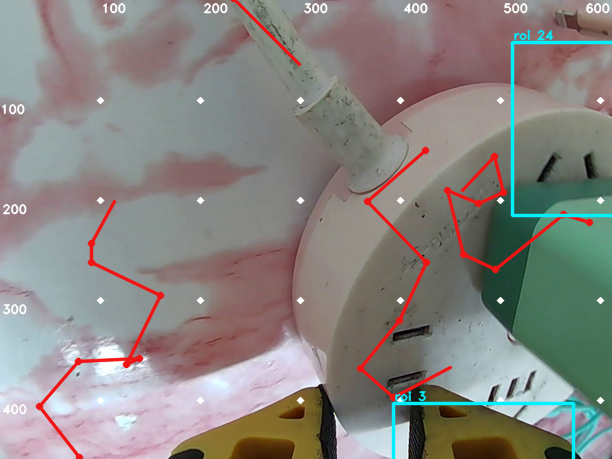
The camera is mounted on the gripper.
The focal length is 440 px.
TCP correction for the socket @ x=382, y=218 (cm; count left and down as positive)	[-1, -4]
